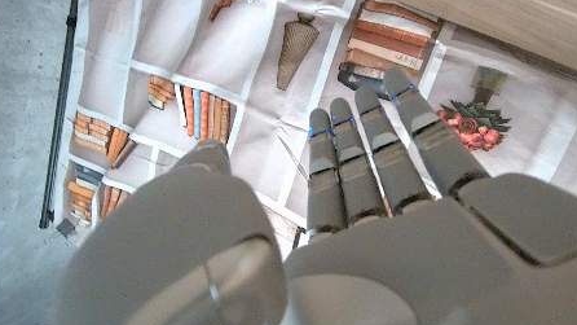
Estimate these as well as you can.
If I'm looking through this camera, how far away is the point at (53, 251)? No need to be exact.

The distance from the camera to the point at (53, 251) is 49 in.

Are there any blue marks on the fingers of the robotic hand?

Yes, there are small blue marks near the fingertips.

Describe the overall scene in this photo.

A grey robotic hand with jointed fingers reaches over a creased sheet printed with pictures of shelves holding books, a vase and a plant-like decoration. A light wooden surface is at the upper right, and a grey floor shows on the left beside a thin black pole.

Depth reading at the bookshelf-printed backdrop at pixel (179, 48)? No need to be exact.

From the viewpoint of this photo, the bookshelf-printed backdrop at pixel (179, 48) is 26 in away.

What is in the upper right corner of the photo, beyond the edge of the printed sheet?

A light wooden surface

